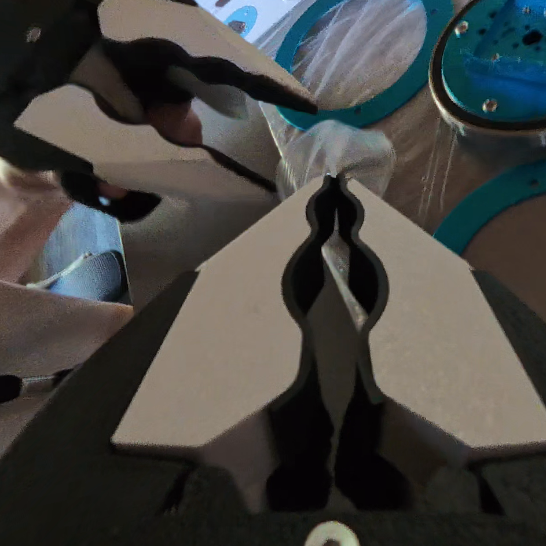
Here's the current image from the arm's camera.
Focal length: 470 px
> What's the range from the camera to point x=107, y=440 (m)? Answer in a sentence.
From the lens, point x=107, y=440 is about 0.071 m away.
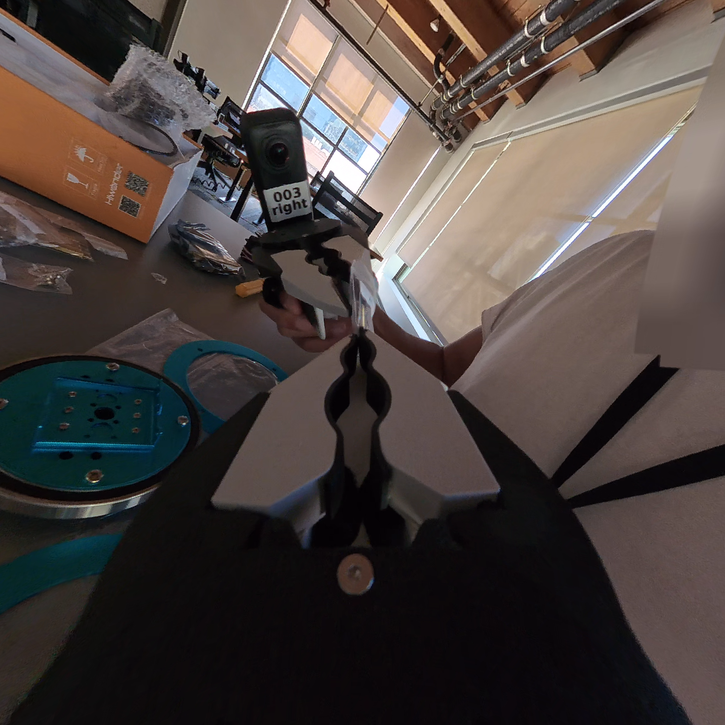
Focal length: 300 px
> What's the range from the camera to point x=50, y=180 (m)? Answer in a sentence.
From the lens, point x=50, y=180 is about 0.283 m away.
